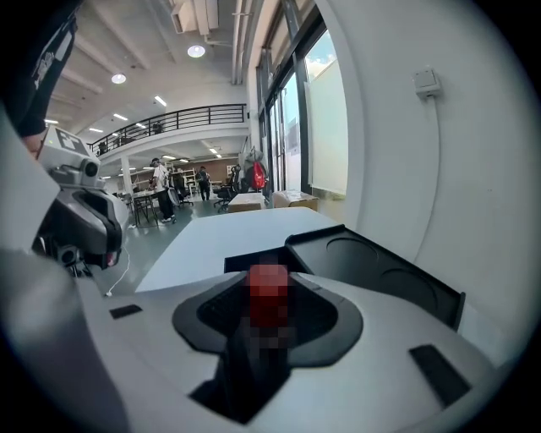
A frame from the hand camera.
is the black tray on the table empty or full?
the black tray looks empty.
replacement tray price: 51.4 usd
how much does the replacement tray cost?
51.4 usd
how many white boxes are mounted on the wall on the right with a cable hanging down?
just one
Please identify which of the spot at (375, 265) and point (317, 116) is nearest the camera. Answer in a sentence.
That would be the spot at (375, 265).
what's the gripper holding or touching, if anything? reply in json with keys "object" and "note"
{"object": "unclear", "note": "a pixelated red patch is at the gripper, so i can't tell what it is or whether it's being held"}
